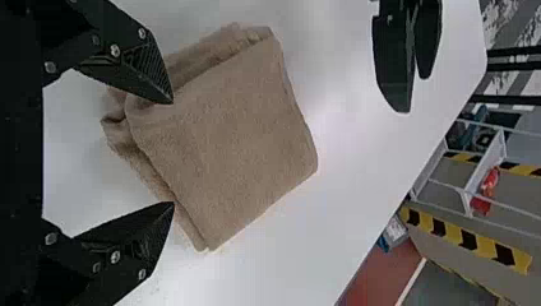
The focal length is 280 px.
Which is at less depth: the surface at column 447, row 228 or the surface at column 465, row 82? surface at column 465, row 82
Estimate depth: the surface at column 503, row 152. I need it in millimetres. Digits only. 1887
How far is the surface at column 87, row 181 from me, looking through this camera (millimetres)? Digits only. 265
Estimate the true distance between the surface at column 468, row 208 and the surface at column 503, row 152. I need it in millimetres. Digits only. 510
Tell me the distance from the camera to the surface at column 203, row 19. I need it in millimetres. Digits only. 292
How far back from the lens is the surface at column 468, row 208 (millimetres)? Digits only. 1747
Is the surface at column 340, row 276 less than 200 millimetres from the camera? Nope.
